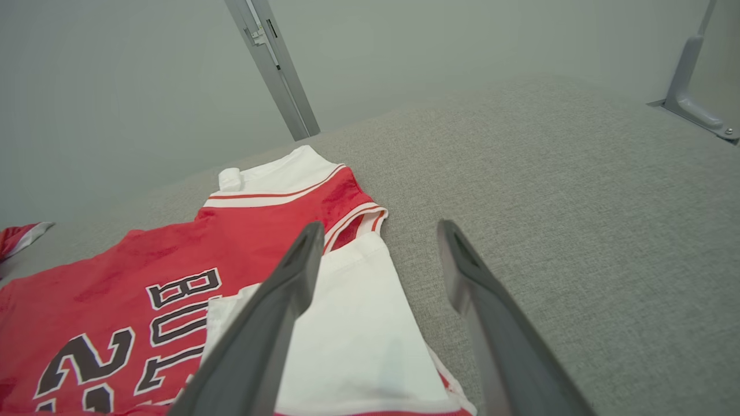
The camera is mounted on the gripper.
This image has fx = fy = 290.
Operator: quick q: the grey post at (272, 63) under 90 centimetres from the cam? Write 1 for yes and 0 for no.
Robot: 1
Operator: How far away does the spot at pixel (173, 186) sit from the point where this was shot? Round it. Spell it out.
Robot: forty centimetres
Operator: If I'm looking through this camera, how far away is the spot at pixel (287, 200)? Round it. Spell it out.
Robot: twenty-seven centimetres
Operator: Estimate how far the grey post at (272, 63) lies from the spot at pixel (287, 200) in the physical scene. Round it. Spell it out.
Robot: forty-four centimetres
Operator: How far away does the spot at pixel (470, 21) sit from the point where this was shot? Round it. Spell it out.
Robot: fifty-seven centimetres
